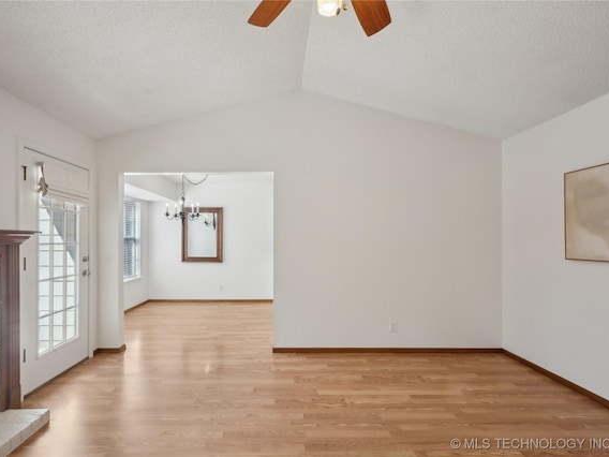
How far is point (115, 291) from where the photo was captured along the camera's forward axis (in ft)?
13.0

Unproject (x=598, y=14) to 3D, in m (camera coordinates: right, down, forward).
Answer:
(1.79, -1.30, 2.01)

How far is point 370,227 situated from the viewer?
3975mm

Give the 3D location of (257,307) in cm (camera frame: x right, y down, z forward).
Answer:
(-91, 155, 645)

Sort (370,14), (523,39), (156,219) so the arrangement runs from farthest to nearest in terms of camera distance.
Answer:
1. (156,219)
2. (523,39)
3. (370,14)

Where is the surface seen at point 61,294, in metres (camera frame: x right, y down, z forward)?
(-2.49, 0.68, 3.36)

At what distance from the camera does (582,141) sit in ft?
9.67

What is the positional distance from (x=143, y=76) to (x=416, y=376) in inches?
152

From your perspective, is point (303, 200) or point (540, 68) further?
point (303, 200)

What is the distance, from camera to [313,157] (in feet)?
13.0

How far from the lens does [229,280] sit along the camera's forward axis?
274 inches

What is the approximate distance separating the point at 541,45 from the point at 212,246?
6.15 metres

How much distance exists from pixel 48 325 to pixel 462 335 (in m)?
4.48

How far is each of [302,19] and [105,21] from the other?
145 cm

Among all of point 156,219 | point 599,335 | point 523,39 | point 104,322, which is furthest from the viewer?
point 156,219

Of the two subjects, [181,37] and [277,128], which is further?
[277,128]

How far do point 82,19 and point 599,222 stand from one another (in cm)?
420

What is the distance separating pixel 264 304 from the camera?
6716mm

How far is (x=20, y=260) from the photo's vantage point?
2.79m

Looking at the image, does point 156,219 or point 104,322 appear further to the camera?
point 156,219

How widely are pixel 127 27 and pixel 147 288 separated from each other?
572cm

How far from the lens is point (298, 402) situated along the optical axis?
9.08 ft

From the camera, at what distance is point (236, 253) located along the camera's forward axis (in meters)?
7.01
